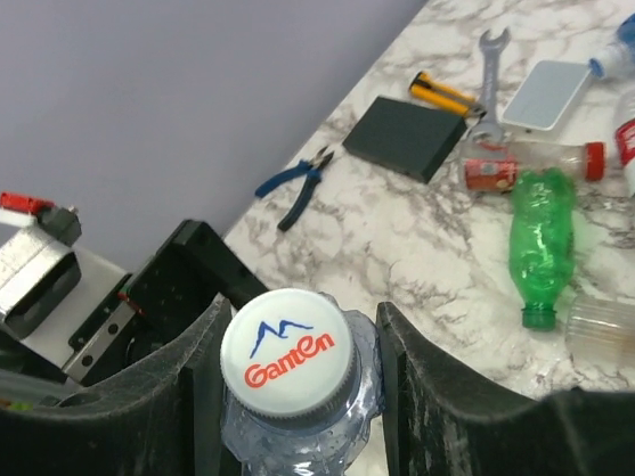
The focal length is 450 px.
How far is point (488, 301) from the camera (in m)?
0.48
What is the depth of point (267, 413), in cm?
10.1
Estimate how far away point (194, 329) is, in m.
0.12
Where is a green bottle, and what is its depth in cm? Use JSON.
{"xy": [544, 196], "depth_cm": 43.7}
